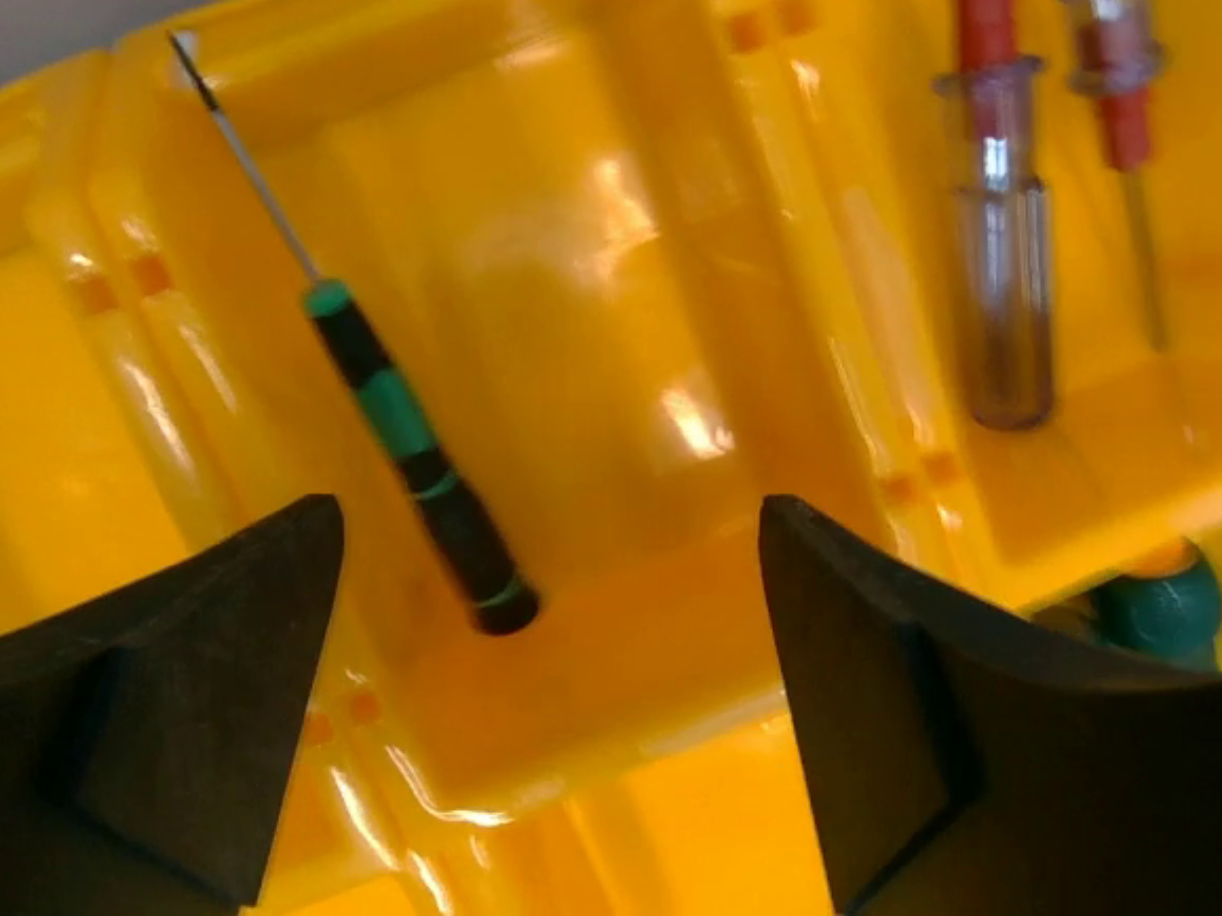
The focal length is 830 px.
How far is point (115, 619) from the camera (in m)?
0.09
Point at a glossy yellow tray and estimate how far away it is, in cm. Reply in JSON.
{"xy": [613, 155], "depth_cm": 21.2}
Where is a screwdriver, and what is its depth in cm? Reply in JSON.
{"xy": [505, 604], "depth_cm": 21.5}
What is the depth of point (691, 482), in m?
0.23
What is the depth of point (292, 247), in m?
0.19
